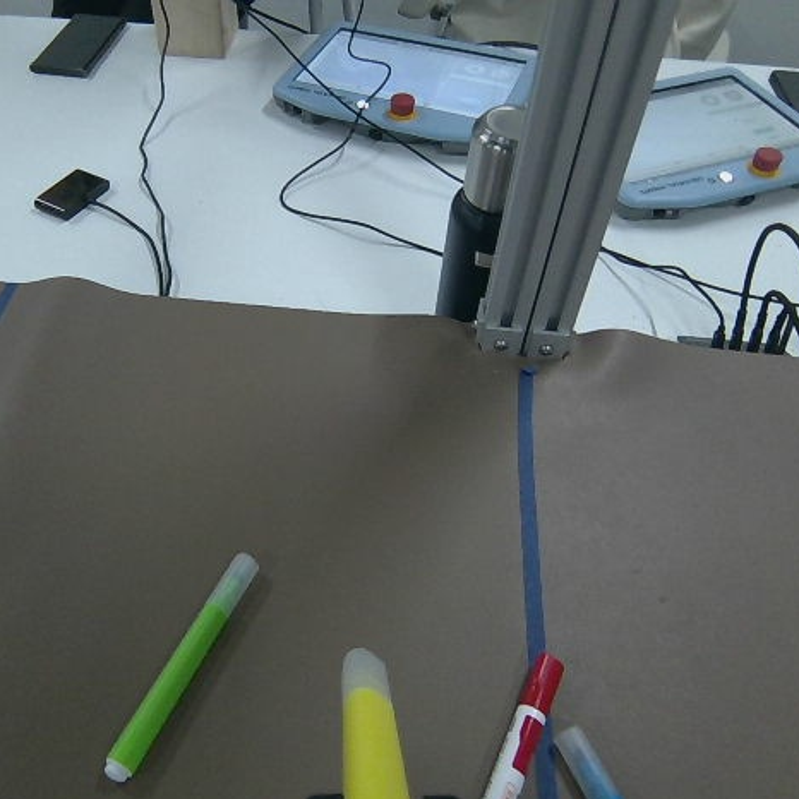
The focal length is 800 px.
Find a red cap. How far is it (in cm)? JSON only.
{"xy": [546, 672], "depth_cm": 42.0}
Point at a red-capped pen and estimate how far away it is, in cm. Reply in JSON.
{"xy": [527, 727], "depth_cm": 40.1}
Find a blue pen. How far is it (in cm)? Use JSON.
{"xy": [592, 772], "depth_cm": 38.7}
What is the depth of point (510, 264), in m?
0.528
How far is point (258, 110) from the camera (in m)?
1.003
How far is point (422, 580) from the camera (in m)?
0.465
